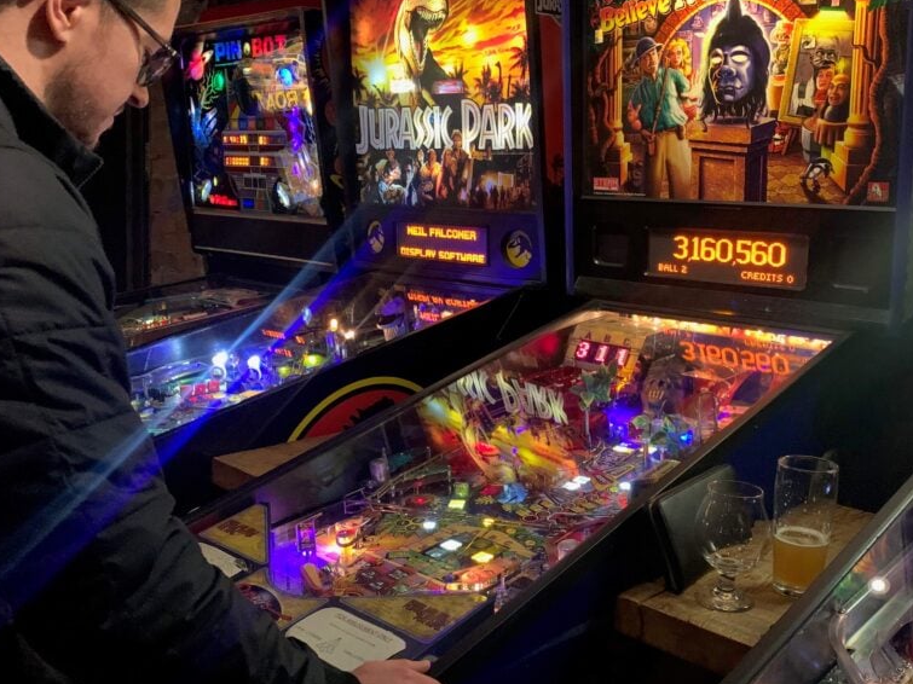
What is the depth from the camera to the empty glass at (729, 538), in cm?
162.1
